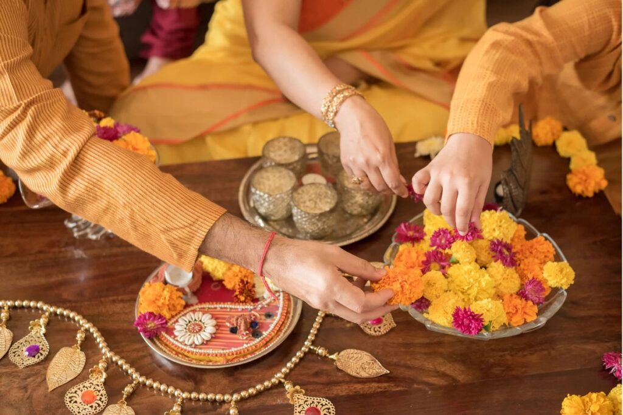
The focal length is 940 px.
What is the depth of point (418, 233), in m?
1.262
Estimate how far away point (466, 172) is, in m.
1.195
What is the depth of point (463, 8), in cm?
167.0
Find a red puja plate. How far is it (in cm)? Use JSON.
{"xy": [221, 321], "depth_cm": 121.2}
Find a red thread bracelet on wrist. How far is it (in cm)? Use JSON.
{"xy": [262, 264], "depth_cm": 114.2}
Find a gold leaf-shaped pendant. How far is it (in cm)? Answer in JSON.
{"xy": [359, 364], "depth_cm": 115.9}
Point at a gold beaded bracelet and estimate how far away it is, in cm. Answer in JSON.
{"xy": [336, 102], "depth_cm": 132.5}
